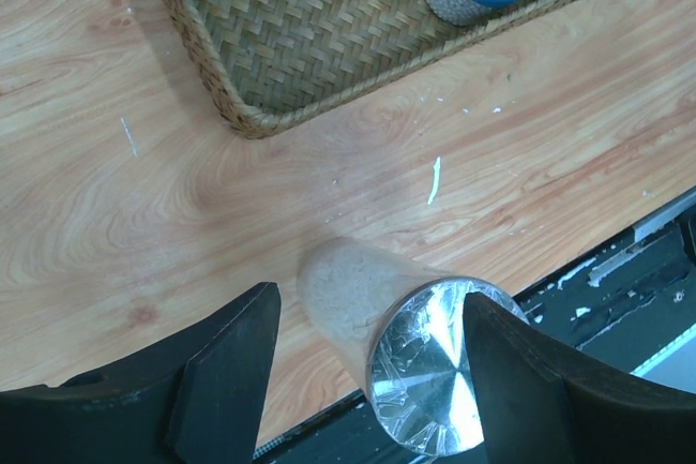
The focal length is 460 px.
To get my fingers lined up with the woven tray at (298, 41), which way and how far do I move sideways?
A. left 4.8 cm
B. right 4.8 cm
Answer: A
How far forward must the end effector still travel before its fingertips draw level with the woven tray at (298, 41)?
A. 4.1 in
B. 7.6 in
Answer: B
